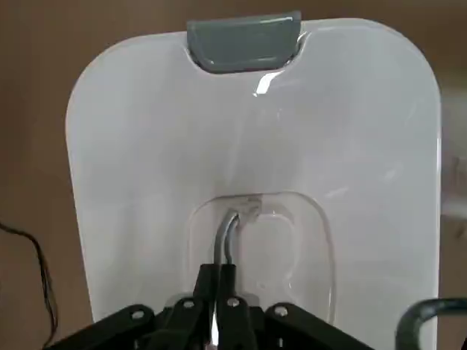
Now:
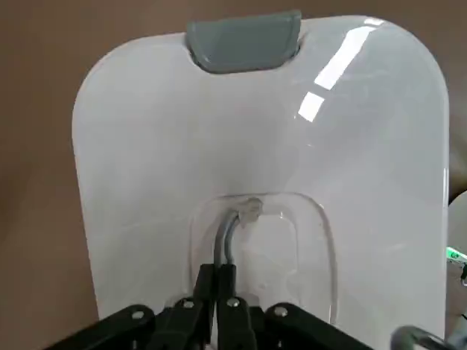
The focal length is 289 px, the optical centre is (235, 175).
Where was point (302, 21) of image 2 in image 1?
moved
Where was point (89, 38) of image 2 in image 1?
out of view
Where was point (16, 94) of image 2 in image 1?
out of view
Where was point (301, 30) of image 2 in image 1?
moved
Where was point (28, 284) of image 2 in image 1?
[62, 203]
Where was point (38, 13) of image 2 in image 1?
out of view
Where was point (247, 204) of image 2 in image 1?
moved
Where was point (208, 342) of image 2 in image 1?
moved
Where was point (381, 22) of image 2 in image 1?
moved
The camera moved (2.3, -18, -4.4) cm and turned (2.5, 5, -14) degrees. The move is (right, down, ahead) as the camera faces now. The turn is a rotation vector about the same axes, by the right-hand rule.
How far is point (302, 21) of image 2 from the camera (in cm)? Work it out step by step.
Match in image 1: it moved, so can't triangulate
Estimated depth ≈ 15.0 cm
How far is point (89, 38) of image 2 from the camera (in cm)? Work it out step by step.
Match in image 1: out of view, so can't triangulate
Estimated depth ≈ 38.5 cm
